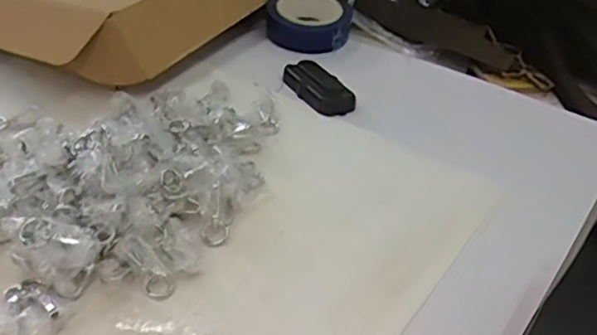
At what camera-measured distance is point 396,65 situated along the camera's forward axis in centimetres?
85.3

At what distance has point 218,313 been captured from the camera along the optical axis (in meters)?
0.450

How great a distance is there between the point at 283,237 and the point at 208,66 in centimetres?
32.9

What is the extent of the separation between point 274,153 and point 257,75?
173 millimetres

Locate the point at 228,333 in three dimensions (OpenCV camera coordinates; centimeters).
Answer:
(-5.1, 12.0, 43.5)

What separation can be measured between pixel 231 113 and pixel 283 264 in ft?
0.757

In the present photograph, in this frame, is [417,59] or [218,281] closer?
[218,281]

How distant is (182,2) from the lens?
2.416 feet

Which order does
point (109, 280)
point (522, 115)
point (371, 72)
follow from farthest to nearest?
1. point (371, 72)
2. point (522, 115)
3. point (109, 280)

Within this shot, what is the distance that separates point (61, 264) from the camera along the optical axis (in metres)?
0.438

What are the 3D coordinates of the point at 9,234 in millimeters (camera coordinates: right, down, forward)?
(-233, 54, 487)

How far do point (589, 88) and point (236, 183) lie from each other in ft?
1.710

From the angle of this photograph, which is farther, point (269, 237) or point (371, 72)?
point (371, 72)

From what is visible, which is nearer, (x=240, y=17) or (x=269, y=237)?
(x=269, y=237)

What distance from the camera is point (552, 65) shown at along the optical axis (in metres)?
0.843

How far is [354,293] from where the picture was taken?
0.459 m

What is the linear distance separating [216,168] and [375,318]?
0.206m

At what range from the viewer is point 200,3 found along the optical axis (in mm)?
761

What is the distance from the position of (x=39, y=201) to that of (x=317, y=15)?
490 mm

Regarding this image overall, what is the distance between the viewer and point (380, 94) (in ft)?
3.006

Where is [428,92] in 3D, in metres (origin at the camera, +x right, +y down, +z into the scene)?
(0.183, -0.106, 0.853)

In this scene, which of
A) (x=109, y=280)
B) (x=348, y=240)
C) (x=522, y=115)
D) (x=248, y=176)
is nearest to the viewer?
(x=109, y=280)

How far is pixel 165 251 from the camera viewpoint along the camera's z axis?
1.570ft
